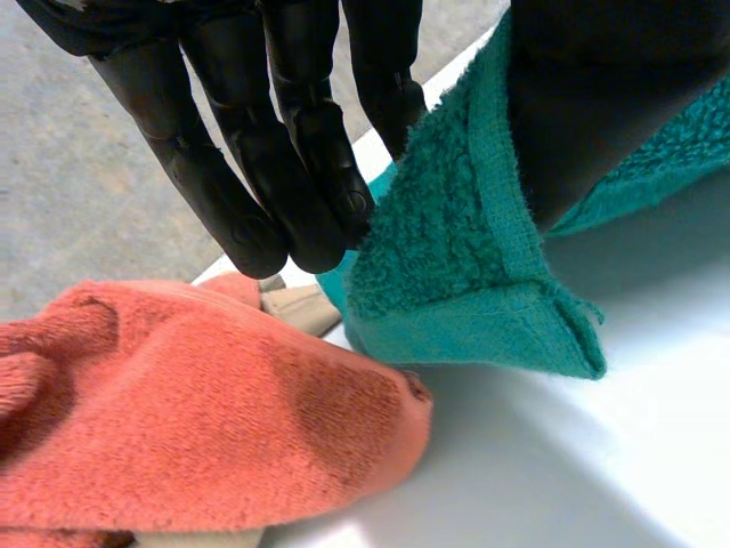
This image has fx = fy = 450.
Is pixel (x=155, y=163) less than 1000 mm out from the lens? yes
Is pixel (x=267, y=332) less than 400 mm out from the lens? yes
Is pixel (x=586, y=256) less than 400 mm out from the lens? yes
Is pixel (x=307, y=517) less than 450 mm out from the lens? yes
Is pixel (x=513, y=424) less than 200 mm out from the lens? yes
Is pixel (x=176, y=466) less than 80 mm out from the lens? no
